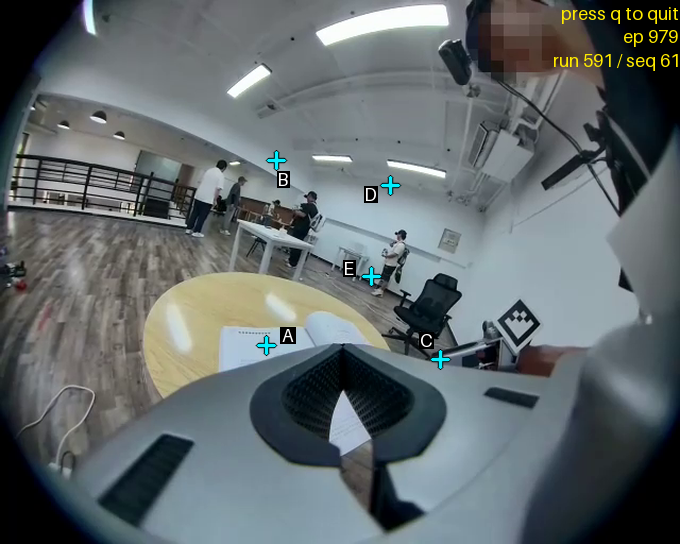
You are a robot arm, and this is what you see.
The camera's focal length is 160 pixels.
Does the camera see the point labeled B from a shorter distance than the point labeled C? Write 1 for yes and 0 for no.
0
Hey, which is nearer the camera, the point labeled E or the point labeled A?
point labeled A
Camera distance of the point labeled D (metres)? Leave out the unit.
4.42
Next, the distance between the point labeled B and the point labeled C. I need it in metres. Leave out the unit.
5.65
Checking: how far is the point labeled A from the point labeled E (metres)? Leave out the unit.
4.59
